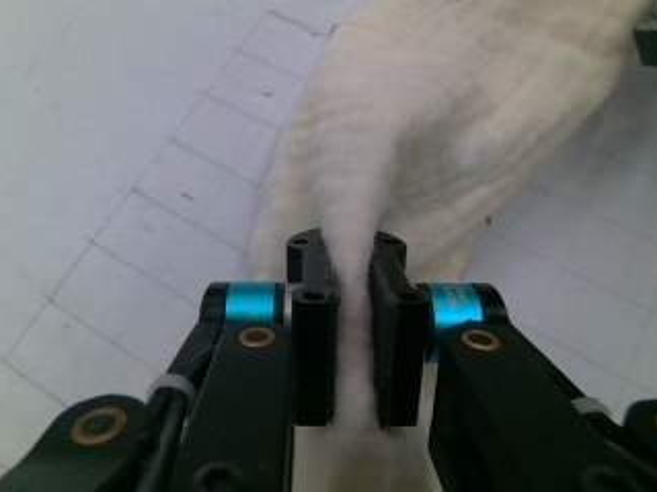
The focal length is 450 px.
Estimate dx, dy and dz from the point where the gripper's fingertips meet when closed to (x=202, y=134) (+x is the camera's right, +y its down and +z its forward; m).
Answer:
(-0.042, -0.043, 0.024)

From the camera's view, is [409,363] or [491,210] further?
[491,210]

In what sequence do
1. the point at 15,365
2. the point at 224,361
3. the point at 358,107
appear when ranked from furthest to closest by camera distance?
the point at 15,365 → the point at 358,107 → the point at 224,361

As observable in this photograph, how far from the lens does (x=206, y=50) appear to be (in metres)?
0.148

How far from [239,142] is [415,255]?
0.070 meters

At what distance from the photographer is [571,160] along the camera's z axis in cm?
13.7

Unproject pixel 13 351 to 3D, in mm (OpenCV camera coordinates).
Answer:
(-87, 29, 116)

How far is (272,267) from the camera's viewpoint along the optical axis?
10.1 centimetres

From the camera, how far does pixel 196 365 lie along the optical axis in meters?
0.068

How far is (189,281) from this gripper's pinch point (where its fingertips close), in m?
0.042

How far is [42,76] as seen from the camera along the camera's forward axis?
14.4cm

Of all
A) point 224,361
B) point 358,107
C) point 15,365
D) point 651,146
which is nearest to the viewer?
point 224,361

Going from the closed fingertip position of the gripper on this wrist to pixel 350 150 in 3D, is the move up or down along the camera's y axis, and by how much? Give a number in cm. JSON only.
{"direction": "up", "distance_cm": 2.7}

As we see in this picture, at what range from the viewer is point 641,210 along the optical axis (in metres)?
0.132

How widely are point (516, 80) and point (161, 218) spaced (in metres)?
0.100

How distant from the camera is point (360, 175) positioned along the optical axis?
8.9cm

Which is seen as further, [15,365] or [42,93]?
[42,93]

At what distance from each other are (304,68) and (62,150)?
82 millimetres

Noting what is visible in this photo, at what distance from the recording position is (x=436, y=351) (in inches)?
2.90

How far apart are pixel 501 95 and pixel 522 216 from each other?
0.137 feet

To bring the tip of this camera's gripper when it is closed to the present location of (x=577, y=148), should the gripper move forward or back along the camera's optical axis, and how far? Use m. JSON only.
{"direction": "forward", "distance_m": 0.024}

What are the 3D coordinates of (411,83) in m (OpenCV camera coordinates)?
(0.018, -0.035, 0.097)

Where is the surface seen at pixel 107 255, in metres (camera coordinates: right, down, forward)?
(-0.064, 0.003, 0.125)

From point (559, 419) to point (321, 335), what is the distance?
0.116 ft

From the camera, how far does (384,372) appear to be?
0.254 ft

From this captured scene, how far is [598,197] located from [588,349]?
44mm
